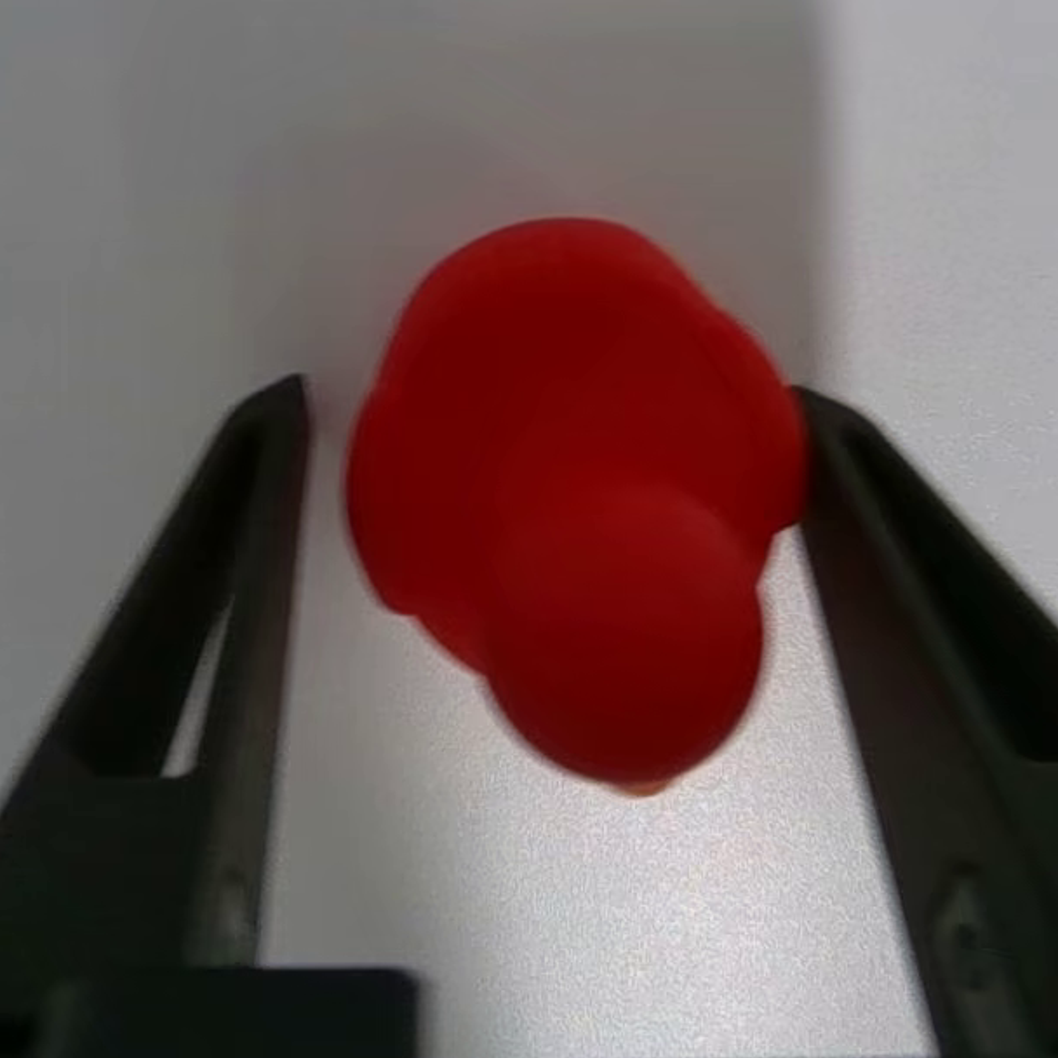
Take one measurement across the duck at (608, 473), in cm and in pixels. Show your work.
True size ≈ 4.3 cm
Opposite edges: (440, 646), (748, 331)
Size in the image = √((748 - 440)² + (646 - 331)²) = 441 px
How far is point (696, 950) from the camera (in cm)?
15.4
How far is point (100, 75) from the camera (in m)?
0.119
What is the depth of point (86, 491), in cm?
13.2
